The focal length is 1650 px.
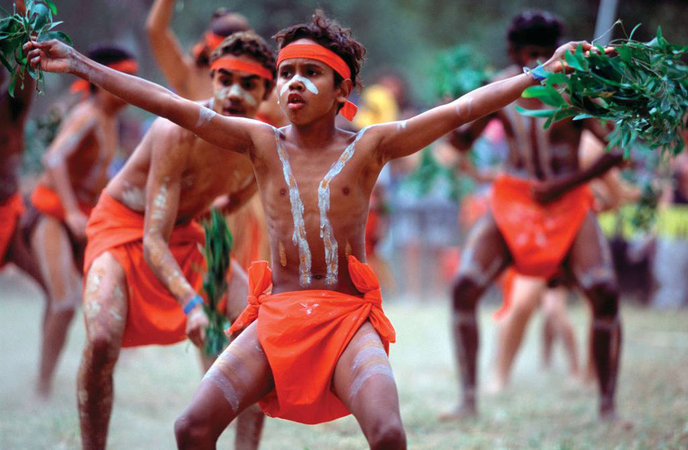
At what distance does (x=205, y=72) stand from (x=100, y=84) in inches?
246

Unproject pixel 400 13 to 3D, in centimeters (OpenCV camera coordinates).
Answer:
(122, -454, 3550)

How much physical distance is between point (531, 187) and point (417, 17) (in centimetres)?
2263

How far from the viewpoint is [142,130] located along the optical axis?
69.7ft

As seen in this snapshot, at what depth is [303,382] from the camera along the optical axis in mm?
6363

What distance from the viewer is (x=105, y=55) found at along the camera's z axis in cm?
1215

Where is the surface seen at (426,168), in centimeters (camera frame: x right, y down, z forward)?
(96, -65, 1905)

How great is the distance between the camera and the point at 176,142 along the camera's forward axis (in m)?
7.92

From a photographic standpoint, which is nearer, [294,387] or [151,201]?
[294,387]

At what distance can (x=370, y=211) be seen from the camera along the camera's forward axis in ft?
59.4

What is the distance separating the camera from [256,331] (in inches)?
255

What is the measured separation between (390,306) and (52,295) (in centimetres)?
1194

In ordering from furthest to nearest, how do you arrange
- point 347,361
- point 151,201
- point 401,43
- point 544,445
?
1. point 401,43
2. point 544,445
3. point 151,201
4. point 347,361

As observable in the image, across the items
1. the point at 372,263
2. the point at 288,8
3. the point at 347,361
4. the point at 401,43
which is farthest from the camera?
the point at 401,43

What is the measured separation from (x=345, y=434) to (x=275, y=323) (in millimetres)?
3486

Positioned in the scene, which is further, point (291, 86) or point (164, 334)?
point (164, 334)

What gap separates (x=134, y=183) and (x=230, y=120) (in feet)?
5.85

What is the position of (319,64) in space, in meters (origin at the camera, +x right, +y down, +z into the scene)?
(-0.10, -0.64, 6.65)

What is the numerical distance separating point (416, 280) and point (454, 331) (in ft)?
43.8

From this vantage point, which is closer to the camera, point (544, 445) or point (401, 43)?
point (544, 445)

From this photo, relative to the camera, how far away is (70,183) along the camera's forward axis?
12031mm

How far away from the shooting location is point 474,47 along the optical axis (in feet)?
90.1

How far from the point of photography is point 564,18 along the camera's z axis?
25281 mm
